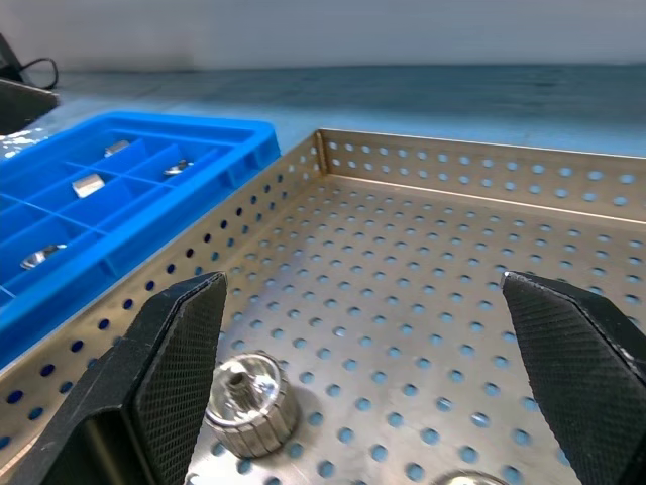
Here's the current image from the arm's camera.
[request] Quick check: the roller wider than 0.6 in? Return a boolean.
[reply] True
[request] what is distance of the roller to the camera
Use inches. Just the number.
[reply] 6.2
